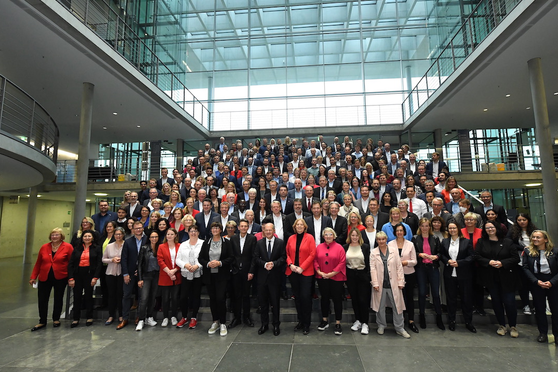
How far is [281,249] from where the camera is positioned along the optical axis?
5033mm

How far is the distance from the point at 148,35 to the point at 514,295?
17261 millimetres

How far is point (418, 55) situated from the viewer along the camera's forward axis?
19.2 metres

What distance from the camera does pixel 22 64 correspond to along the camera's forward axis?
9.04 metres

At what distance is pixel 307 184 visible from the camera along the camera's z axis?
8.13 m

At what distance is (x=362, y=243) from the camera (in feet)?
16.4

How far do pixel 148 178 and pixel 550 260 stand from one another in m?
15.9

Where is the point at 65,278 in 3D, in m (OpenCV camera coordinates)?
(-3.63, 1.58, 5.53)

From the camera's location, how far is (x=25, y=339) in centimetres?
494

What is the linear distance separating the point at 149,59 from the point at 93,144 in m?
7.46

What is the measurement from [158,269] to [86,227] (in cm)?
157

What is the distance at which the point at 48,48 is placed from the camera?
27.0 ft

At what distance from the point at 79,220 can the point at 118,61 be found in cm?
479

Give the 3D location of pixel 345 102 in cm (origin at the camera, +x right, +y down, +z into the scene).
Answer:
(402, -503, 1907)

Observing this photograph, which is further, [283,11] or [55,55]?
[283,11]

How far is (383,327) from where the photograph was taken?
15.7ft

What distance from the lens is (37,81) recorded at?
10.2 metres

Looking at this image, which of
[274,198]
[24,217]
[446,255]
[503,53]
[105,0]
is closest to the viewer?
[446,255]

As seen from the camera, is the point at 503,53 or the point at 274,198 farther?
the point at 503,53

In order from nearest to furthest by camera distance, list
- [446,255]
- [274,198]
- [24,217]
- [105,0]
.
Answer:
[446,255]
[274,198]
[105,0]
[24,217]

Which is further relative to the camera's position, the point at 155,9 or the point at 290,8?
the point at 290,8

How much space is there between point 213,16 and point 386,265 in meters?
21.8

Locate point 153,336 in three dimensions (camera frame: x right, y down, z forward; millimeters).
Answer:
(-1892, 2285, 4871)
